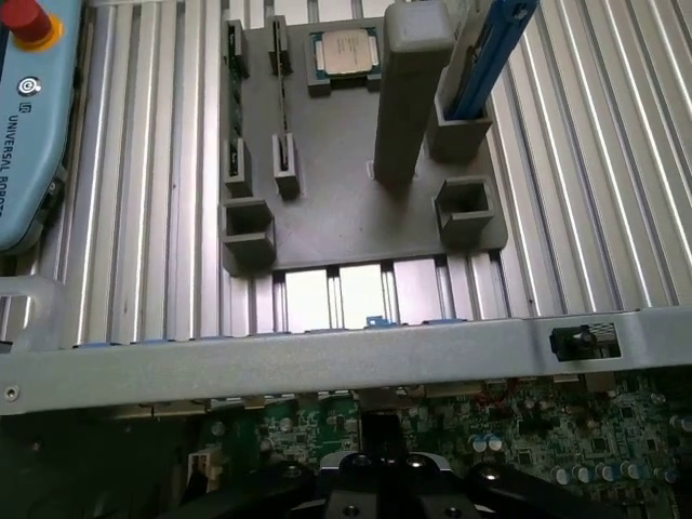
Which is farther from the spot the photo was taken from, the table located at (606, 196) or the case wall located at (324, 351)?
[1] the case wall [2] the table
[2] the table
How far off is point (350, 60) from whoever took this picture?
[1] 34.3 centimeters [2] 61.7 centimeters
[1] 34.3 centimeters
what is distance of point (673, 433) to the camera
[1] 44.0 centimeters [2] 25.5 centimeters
[2] 25.5 centimeters
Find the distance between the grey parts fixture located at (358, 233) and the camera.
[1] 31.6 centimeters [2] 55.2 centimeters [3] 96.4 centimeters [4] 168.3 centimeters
[1] 31.6 centimeters
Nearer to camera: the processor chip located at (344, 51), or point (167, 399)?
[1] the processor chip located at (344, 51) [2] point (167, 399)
[2] point (167, 399)
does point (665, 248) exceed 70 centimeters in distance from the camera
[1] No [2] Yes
[1] No
